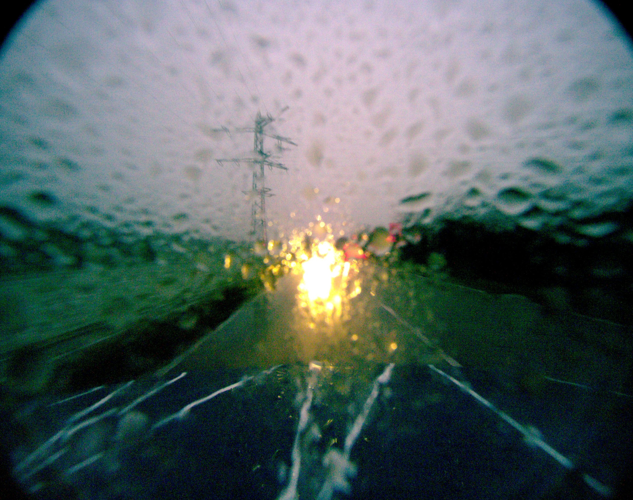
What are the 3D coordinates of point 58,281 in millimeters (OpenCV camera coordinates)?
(-37382, 4222, 32105)

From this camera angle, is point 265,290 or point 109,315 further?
point 109,315

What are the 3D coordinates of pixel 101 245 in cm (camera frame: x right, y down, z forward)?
(-6478, -192, 6668)

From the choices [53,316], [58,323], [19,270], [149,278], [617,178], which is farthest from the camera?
[19,270]

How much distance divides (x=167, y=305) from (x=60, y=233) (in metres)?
71.1

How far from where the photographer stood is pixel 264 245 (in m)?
45.1

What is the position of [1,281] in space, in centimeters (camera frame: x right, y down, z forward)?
(-4552, 419, 3202)

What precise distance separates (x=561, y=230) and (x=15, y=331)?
28.2 metres

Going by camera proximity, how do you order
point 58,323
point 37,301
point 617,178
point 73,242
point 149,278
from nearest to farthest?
point 617,178 → point 58,323 → point 37,301 → point 149,278 → point 73,242

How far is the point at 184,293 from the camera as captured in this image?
21.8 m

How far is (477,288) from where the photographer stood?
29.7ft

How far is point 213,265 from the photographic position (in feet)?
215

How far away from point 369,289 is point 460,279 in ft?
23.1

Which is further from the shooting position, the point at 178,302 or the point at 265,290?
the point at 178,302

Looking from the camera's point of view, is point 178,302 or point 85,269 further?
point 85,269

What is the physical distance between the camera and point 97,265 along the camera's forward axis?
210ft

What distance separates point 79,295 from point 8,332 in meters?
12.6

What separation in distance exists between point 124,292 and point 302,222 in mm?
29021

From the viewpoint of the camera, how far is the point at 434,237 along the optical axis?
18.8m

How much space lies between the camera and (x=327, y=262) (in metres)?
24.7

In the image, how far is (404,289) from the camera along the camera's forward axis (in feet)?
30.8

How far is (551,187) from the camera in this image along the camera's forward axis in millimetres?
14650

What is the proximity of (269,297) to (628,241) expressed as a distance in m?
13.5
